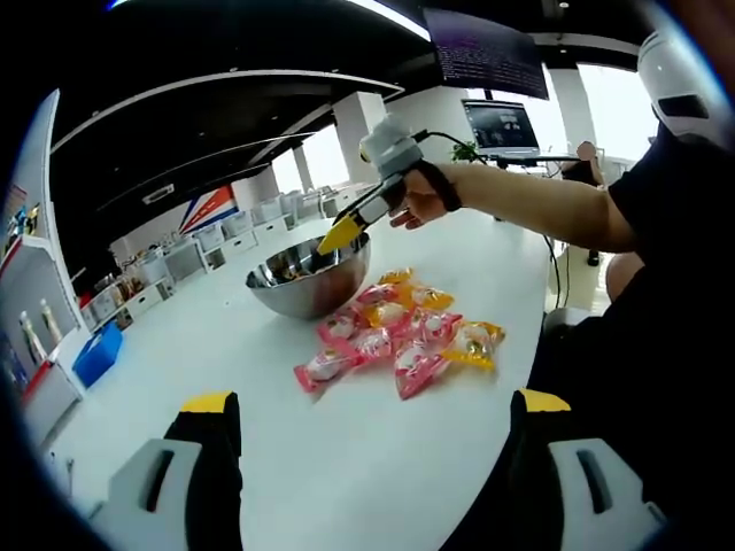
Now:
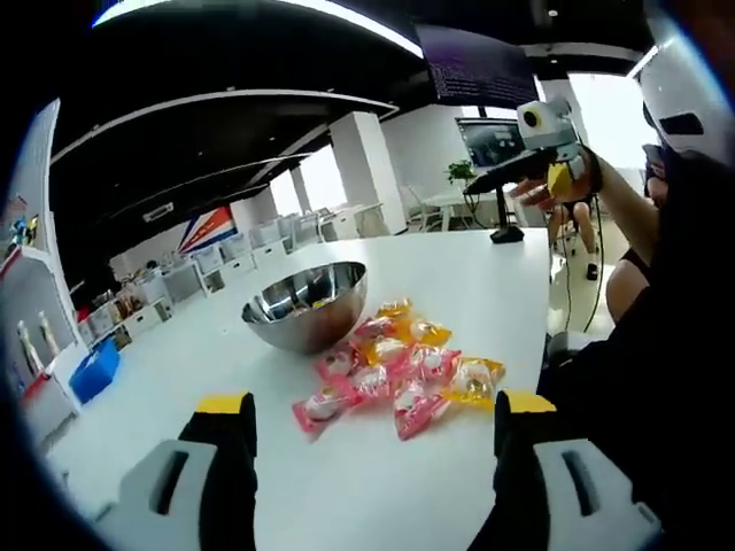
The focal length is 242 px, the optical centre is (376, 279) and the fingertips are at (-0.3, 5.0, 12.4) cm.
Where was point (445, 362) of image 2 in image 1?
[445, 324]
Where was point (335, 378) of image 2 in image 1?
[337, 340]
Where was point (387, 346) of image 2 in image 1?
[389, 309]
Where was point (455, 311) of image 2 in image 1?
[457, 279]
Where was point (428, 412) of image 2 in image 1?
[429, 371]
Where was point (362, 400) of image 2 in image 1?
[363, 360]
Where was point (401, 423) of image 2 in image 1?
[402, 382]
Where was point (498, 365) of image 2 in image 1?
[498, 329]
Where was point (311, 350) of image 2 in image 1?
[314, 315]
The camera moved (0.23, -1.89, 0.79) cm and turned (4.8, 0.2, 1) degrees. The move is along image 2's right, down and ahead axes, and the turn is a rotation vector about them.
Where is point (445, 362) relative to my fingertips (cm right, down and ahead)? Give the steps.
Match in image 1: (445, 324)
Lens distortion: too large to triangulate
Depth by eye ≈ 23.5 cm
Right of the camera ≈ 7.2 cm
Down from the camera ≈ 8.6 cm
From the fingertips = (right, down, depth) - fingertips = (7.2, 8.6, 23.5) - (-0.3, 5.0, 12.4) = (7.5, 3.6, 11.1) cm
If I closed now, would that point be between the fingertips? no
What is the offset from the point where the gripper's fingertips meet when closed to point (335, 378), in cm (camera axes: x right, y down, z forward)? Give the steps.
Match in image 1: (337, 340)
Lens distortion: too large to triangulate
Depth by eye ≈ 25.9 cm
Right of the camera ≈ -4.7 cm
Down from the camera ≈ 11.3 cm
From the fingertips = (right, down, depth) - fingertips = (-4.7, 11.3, 25.9) - (-0.3, 5.0, 12.4) = (-4.4, 6.3, 13.5) cm
If I closed now, would that point be between the fingertips? no
